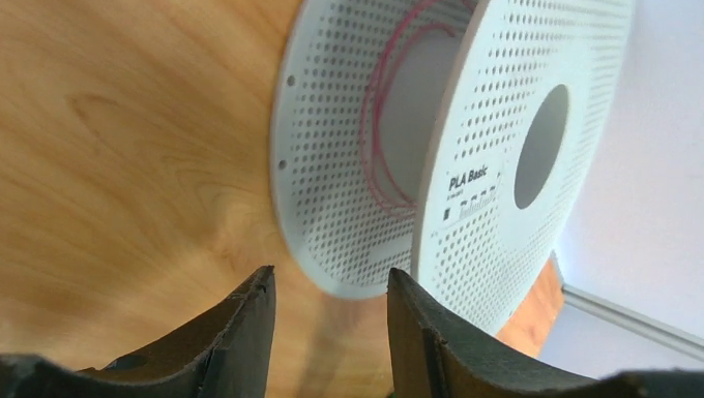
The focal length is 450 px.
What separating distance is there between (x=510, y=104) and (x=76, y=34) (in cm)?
12.7

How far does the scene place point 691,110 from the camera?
12.60 inches

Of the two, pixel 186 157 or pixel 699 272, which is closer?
pixel 186 157

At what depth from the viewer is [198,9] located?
127mm

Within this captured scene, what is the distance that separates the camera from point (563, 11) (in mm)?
160

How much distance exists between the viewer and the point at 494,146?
150mm

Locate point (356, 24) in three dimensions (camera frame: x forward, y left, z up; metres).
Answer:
(0.179, -0.002, 0.068)

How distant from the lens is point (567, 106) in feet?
0.688

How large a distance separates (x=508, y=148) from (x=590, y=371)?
0.817m

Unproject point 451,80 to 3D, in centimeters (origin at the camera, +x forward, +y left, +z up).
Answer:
(11.9, -2.6, 3.1)

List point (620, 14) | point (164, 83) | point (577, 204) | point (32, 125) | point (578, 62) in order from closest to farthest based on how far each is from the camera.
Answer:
point (32, 125)
point (164, 83)
point (578, 62)
point (620, 14)
point (577, 204)

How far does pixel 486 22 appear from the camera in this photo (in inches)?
4.64

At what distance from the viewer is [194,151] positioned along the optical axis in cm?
14.0

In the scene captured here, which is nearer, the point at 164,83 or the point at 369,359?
the point at 164,83

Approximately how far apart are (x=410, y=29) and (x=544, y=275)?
49.6cm

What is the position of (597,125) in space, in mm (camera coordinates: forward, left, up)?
(262, -140, 42)

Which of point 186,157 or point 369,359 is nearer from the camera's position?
point 186,157

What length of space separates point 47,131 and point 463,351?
0.108 m

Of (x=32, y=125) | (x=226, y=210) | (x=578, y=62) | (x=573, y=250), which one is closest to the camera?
(x=32, y=125)

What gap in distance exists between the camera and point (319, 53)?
0.552 ft

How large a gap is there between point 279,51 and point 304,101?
0.022 m

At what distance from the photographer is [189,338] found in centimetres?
8.3

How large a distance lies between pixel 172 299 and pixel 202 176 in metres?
0.044
